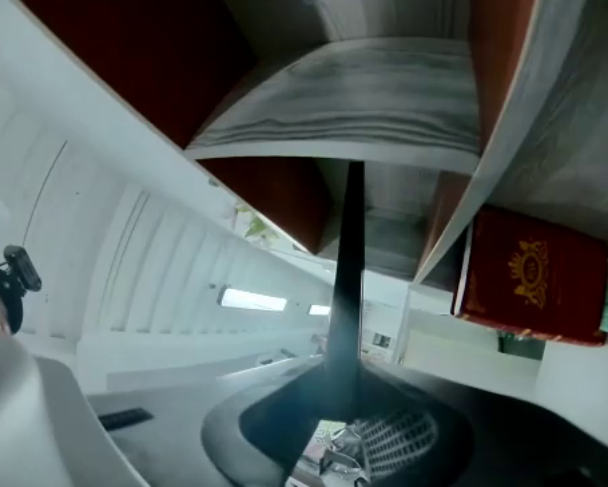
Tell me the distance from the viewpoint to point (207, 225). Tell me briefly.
Relative to the camera, point (207, 225) sits at a depth of 196.4 centimetres.
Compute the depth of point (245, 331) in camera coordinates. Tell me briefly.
Looking through the camera, point (245, 331) is about 273.4 centimetres away.
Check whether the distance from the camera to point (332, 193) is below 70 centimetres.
Yes.
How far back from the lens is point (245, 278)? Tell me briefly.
Point (245, 278) is at a depth of 256.0 centimetres.
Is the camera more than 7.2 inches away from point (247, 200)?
Yes.
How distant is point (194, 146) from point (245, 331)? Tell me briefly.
A straight line from point (245, 331) to point (194, 146) would be 299.7 centimetres long.
